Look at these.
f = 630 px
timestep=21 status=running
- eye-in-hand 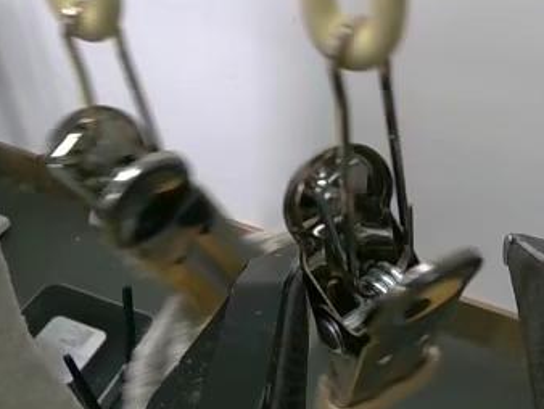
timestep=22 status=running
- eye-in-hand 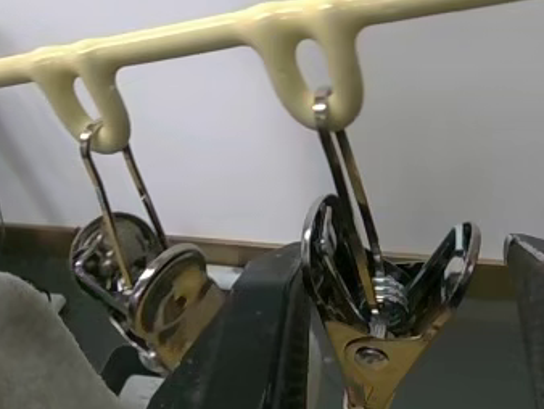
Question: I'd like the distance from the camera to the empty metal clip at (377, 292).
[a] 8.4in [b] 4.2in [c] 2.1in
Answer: [b]

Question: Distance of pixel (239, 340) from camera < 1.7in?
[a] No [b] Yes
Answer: [a]

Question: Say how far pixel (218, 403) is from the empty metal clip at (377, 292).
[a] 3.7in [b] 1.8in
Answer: [b]

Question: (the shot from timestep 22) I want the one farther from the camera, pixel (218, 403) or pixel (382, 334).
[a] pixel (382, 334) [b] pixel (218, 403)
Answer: [a]

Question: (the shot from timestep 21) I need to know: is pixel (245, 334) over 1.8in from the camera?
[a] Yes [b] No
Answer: [a]

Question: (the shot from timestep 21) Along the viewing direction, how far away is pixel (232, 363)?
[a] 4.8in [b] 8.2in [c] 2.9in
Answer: [c]

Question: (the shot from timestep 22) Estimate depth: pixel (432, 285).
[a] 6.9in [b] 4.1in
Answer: [b]

